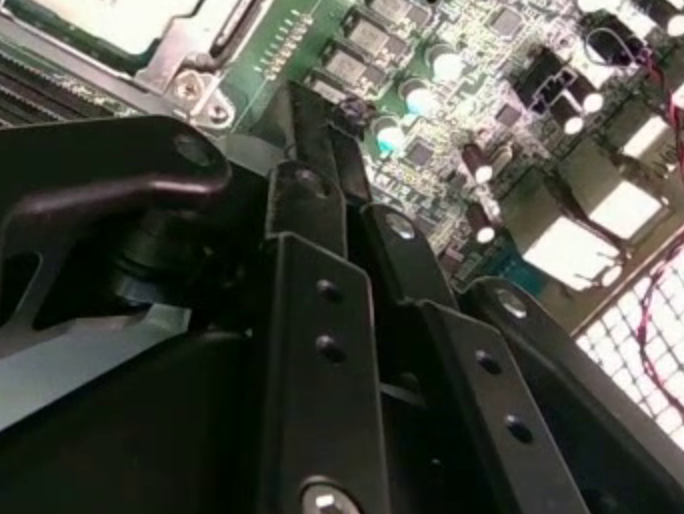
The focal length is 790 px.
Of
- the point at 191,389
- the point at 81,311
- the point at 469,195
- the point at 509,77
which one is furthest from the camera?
the point at 469,195

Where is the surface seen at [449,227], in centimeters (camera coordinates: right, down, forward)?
(3.3, -1.0, 25.8)

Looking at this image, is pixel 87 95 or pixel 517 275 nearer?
pixel 87 95

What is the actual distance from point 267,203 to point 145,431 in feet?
0.168

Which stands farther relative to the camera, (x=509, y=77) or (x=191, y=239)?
(x=509, y=77)

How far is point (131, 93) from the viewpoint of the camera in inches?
8.70

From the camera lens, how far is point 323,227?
4.42 inches

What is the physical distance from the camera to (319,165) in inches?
5.14

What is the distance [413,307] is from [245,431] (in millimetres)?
36

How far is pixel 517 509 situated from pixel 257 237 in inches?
2.05

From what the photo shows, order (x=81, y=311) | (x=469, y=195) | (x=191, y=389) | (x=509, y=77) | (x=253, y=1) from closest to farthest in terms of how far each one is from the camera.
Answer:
(x=191, y=389) < (x=81, y=311) < (x=253, y=1) < (x=509, y=77) < (x=469, y=195)

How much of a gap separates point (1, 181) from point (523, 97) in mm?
174

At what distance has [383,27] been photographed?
8.41 inches

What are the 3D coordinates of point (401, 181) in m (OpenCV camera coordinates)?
(0.018, -0.024, 0.247)

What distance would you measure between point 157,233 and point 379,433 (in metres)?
0.042

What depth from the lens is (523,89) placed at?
229mm

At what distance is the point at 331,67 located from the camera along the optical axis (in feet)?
0.704

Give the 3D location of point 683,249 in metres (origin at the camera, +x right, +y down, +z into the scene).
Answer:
(0.089, -0.003, 0.220)

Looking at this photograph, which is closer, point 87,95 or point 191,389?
point 191,389

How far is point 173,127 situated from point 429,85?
129 mm

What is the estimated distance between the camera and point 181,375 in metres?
0.081

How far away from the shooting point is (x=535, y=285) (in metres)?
0.260

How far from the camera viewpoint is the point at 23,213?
0.082 meters
